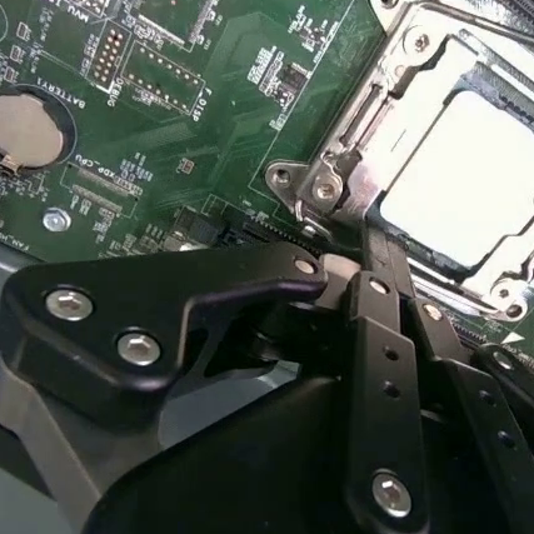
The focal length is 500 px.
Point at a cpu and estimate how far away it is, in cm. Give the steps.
Position in the image: (474, 183)
Endpoints: (431, 248), (516, 120)
Apparent size = sqrt((516 - 431)^2 + (248 - 120)^2) = 154 px
Physical size ≈ 4.4 cm
Distance = focal length * physical size / apparent size = 500 * 4.4 / 154 = 14.3 cm
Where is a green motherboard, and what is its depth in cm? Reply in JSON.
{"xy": [214, 94], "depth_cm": 13.6}
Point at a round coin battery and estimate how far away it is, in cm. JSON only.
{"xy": [25, 130], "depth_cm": 13.1}
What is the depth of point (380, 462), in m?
0.07
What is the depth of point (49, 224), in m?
0.15
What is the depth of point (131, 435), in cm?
7.2
